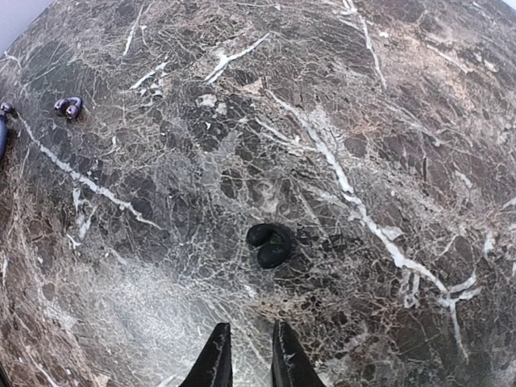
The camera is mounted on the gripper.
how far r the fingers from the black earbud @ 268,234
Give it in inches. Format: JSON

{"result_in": 2.8}

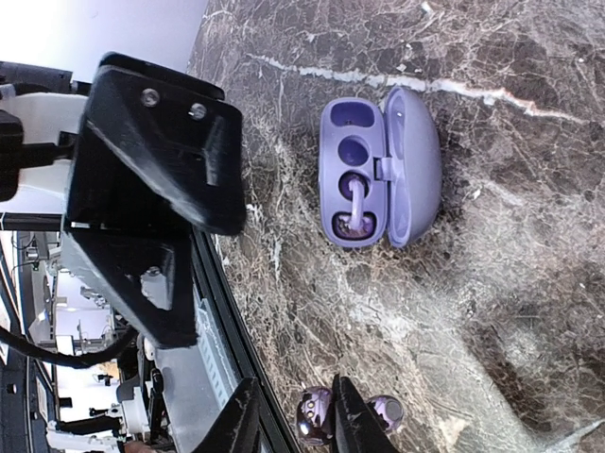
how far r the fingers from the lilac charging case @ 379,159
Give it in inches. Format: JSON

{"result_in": 3.6}

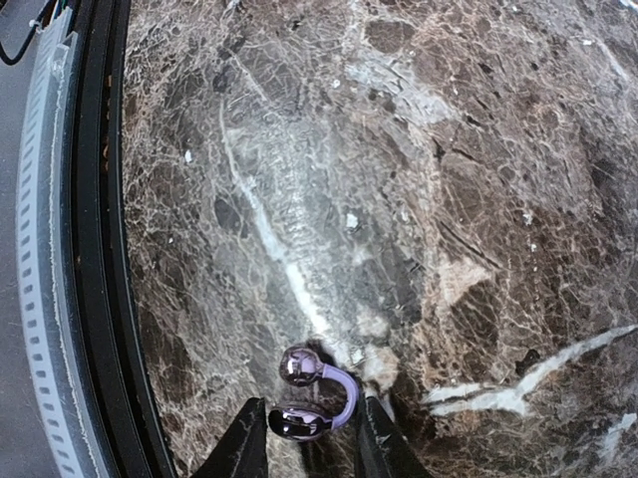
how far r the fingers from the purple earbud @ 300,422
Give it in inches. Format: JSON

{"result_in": 0.3}

